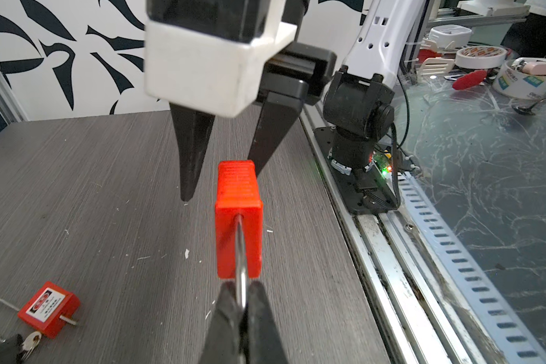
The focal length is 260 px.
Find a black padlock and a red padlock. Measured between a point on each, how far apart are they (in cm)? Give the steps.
Black padlock: pixel (4, 357), depth ≈ 26.2 cm
Red padlock: pixel (51, 308), depth ≈ 28.5 cm
Offset in the image plane ≈ 4.4 cm
Depth offset = 28.5 − 26.2 = 2.3 cm
Distance = √(offset in the image plane² + depth offset²) = √(4.4² + 2.3²) = 5.0 cm
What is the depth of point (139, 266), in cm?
33.8
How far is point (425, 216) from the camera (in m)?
0.361
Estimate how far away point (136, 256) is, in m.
0.350
